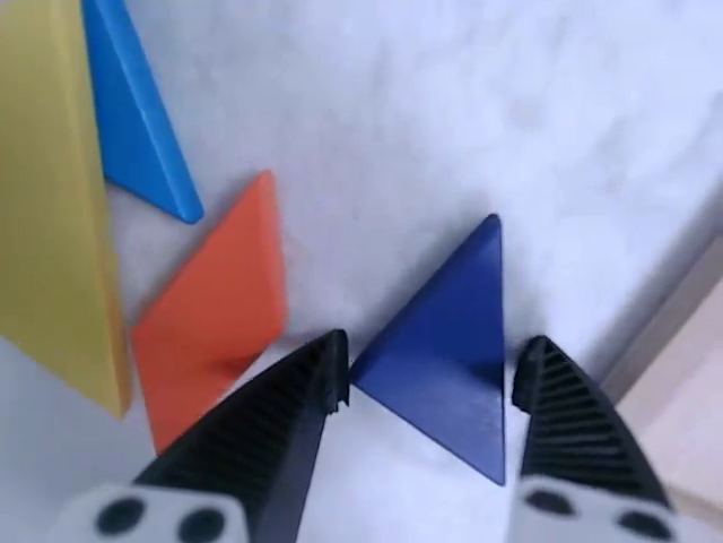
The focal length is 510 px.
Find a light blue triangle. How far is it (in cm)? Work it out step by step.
Location: (131, 113)
Opposite edges: (98, 126), (162, 103)
Apparent size = √((162 - 98)² + (126 - 103)²) = 68 px
Actual size ≈ 1.2 cm
Distance = focal length · actual size / apparent size = 510 · 1.2 / 68 = 9.0 cm
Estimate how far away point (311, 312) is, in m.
0.115
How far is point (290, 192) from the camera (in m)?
0.105
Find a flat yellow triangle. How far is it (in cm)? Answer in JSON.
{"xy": [51, 203], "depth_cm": 9.3}
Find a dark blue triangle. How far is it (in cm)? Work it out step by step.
Location: (445, 339)
Opposite edges: (365, 350), (503, 350)
Apparent size = 503 - 365 = 138 px
Actual size ≈ 3.0 cm
Distance = focal length · actual size / apparent size = 510 · 3.0 / 138 = 11.1 cm
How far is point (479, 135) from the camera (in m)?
0.099
